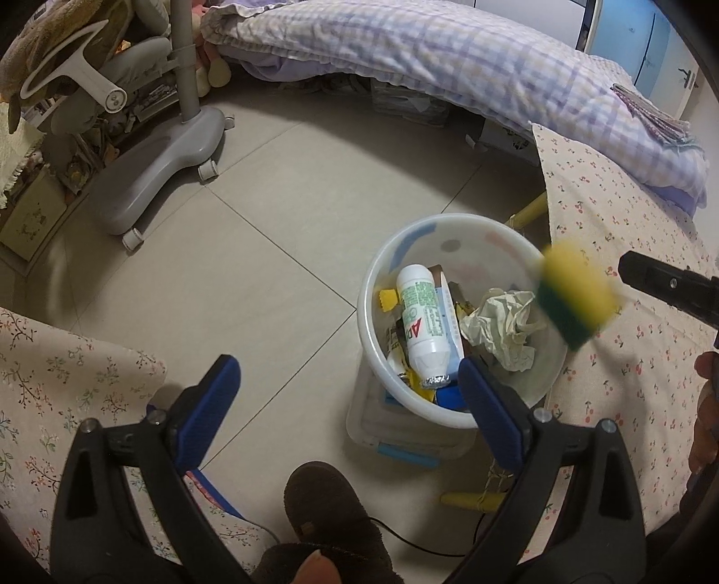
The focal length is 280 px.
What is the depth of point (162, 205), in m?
0.69
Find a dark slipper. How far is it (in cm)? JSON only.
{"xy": [326, 511], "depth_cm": 29.9}
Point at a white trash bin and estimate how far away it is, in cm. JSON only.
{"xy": [480, 254], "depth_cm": 26.6}
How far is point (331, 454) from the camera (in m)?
0.41
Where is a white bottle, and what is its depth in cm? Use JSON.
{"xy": [428, 347], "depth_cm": 21.1}
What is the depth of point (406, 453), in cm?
29.7
